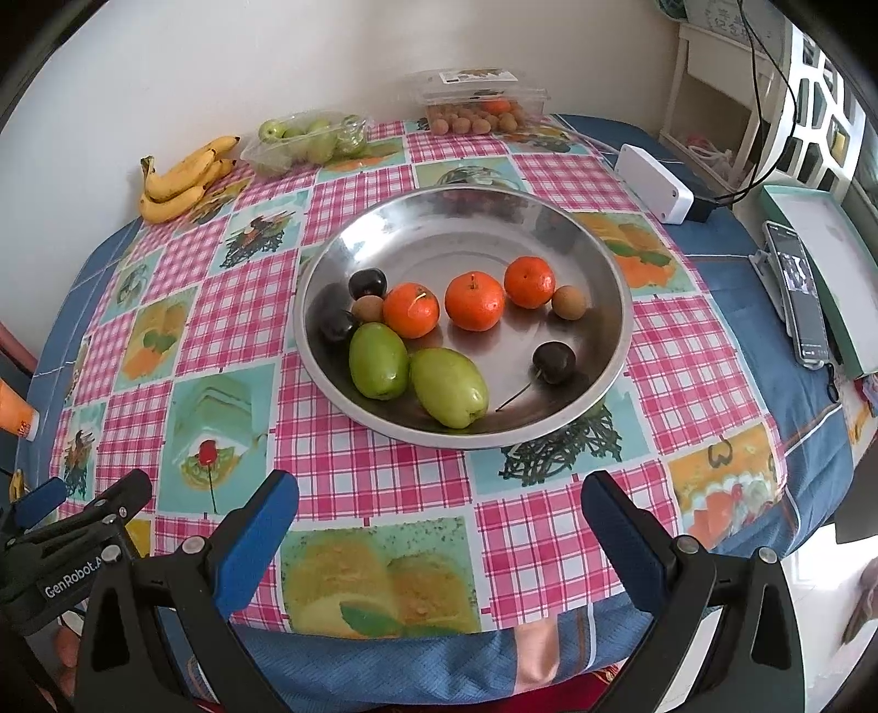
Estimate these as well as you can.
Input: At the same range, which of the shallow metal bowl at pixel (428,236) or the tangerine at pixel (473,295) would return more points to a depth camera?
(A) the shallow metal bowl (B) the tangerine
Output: (A)
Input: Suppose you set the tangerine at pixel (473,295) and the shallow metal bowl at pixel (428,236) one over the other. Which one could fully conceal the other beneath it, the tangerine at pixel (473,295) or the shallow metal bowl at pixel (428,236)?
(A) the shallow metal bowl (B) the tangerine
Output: (A)
